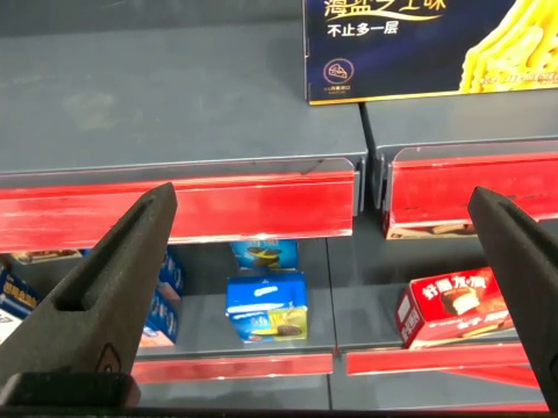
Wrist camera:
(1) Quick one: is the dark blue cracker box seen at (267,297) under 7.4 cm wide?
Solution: No.
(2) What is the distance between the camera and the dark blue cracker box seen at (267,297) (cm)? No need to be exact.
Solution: 45 cm.
